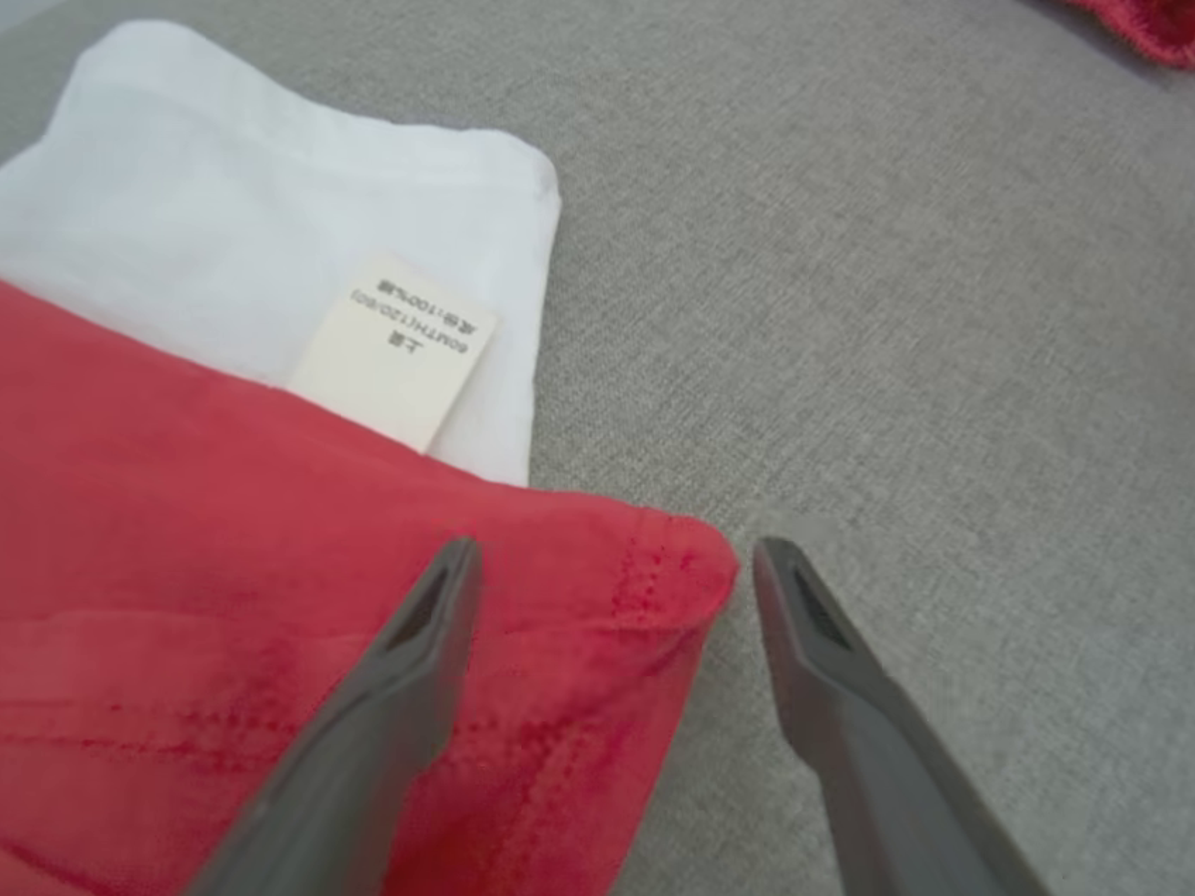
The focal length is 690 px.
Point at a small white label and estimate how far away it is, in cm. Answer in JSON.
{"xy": [402, 340], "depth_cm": 12.9}
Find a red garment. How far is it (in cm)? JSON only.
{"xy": [69, 551], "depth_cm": 10.3}
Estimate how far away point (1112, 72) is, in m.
0.207
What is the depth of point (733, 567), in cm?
11.5
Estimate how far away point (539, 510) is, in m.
0.115
